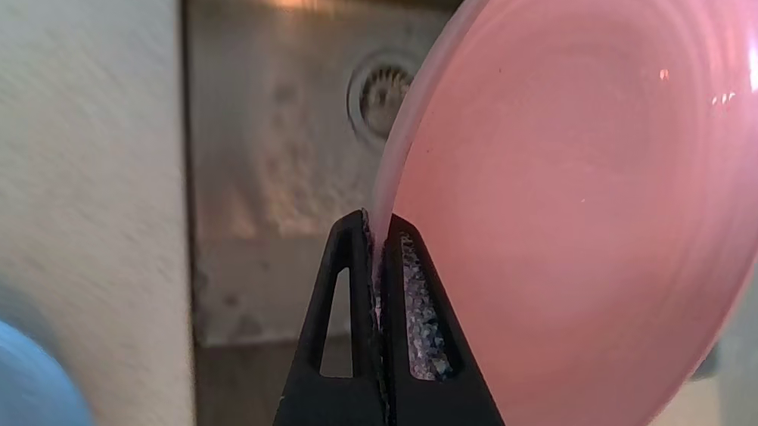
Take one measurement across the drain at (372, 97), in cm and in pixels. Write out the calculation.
Physical span ≈ 10.3 cm
Opposite edges: (357, 134), (393, 51)
Span in the image = √((393 − 357)² + (134 − 51)²) = 90 px
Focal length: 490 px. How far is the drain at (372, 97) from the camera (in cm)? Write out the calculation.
Depth = focal length × physical span / span in the image = 490 × 10.3 / 90 = 56.1 cm
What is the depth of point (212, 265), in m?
0.516
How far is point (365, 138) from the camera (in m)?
0.556
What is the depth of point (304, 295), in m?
0.551
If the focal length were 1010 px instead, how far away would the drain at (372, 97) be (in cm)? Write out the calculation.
Depth = focal length × physical span / span in the image = 1010 × 10.3 / 90 = 115.6 cm
